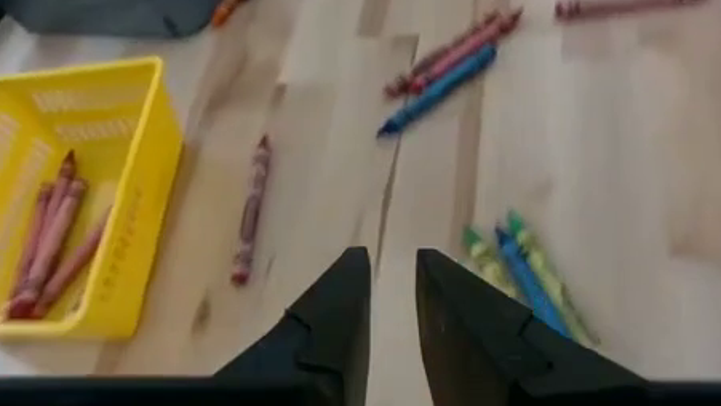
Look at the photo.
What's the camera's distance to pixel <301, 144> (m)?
Somewhere near 0.304 m.
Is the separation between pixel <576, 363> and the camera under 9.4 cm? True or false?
True.
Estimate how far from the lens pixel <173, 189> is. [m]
Around 0.303 m.
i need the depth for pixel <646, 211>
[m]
Pixel <646, 211> sits about 0.250 m away.
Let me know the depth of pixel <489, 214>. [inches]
Roughly 10.3 in.
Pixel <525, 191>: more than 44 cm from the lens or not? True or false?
False.
